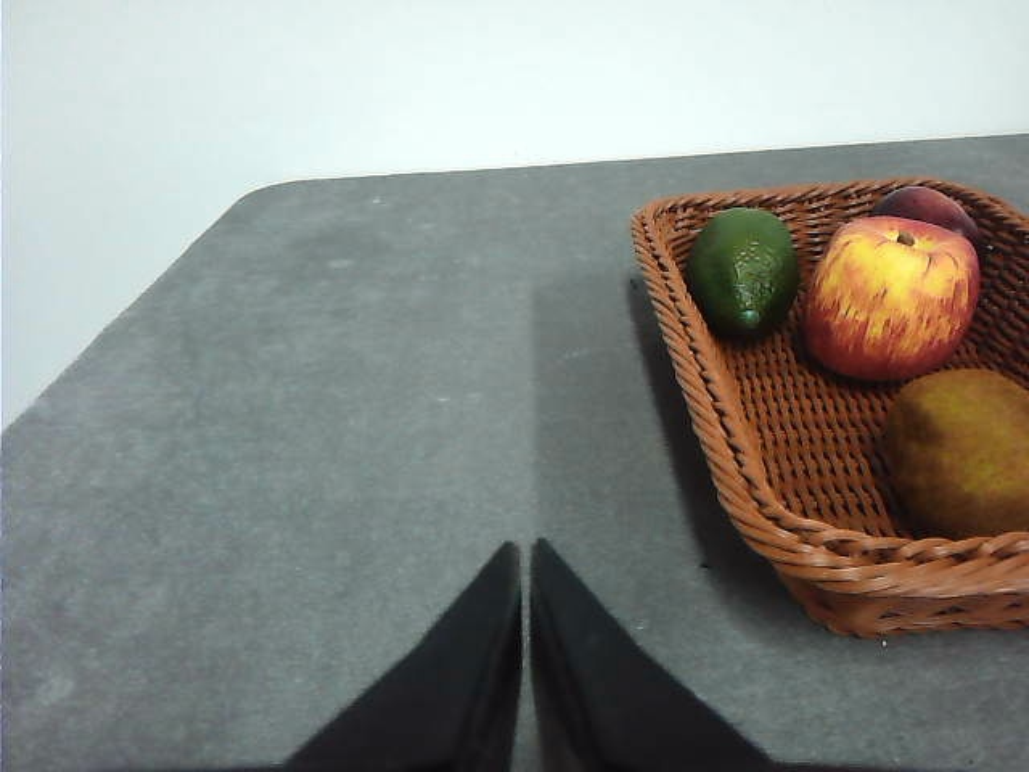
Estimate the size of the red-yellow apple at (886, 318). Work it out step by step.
True size ≈ 7.3 cm
Edge pixels: (872, 378), (911, 220)
Size in the image = √((911 − 872)² + (378 − 220)²) = 163 px
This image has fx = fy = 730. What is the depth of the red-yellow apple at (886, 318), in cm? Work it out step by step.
Distance from the camera = focal length × true size ÷ size in the image = 730 × 7.3 ÷ 163 = 32.7 cm
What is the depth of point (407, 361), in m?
0.41
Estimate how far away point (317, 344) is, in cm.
43.0
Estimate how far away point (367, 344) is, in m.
0.43
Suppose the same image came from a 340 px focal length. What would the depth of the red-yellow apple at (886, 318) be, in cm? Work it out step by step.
Distance from the camera = focal length × true size ÷ size in the image = 340 × 7.3 ÷ 163 = 15.2 cm
